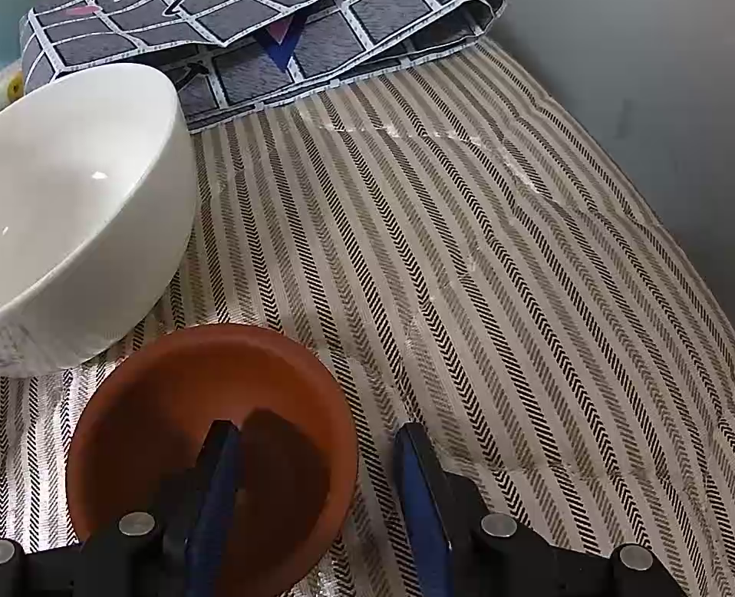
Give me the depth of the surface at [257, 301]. 15.3 centimeters from the camera.
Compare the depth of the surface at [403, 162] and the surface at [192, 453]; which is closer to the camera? It's the surface at [192, 453].
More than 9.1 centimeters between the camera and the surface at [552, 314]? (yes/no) Yes
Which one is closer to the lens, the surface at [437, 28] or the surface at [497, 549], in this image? The nearer one is the surface at [497, 549].
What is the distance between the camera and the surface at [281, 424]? Looks like 11.4 centimeters.
